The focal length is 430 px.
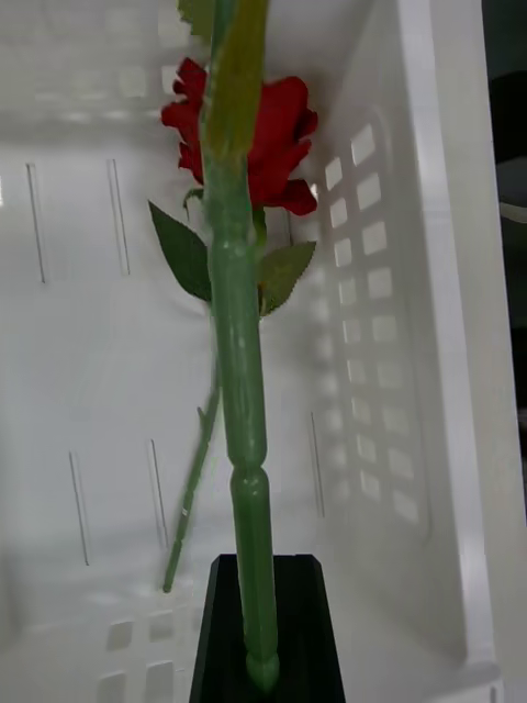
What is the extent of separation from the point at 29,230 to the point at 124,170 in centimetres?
6.8

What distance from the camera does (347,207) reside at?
255mm

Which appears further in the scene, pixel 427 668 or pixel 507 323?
pixel 507 323

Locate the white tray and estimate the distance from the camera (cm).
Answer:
(439, 331), 19.5 cm

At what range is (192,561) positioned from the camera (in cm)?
28.0

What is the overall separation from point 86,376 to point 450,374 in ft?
0.679

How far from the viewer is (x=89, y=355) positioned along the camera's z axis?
26.7cm

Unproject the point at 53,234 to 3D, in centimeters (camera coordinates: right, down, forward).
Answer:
(-12.5, -7.2, 26.1)

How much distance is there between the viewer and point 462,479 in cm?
19.9

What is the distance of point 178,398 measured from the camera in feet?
0.908

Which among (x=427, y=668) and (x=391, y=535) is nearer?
(x=427, y=668)

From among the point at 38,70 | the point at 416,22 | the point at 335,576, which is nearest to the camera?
the point at 416,22

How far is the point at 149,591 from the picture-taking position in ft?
0.902

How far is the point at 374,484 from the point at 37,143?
293 millimetres

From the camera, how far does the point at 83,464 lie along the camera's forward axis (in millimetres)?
268

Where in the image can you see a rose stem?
[237, 331]

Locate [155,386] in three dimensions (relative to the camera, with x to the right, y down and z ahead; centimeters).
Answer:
(-6.5, 2.1, 27.4)

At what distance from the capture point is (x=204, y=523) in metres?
0.281

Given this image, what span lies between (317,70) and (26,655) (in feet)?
1.231
